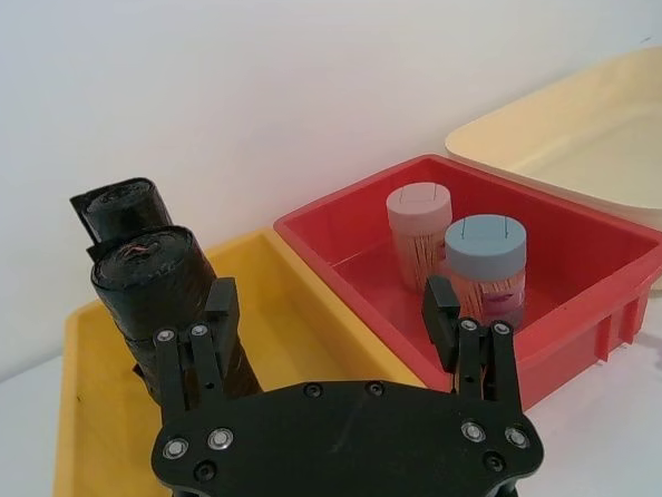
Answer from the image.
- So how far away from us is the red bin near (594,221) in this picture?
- Approx. 29.2 cm.
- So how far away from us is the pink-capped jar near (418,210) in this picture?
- Approx. 33.3 cm.
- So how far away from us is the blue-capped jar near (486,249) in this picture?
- Approx. 27.1 cm.
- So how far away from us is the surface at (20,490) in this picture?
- Approx. 30.2 cm.
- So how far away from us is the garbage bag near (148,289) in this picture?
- Approx. 17.5 cm.
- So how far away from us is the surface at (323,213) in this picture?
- Approx. 41.2 cm.
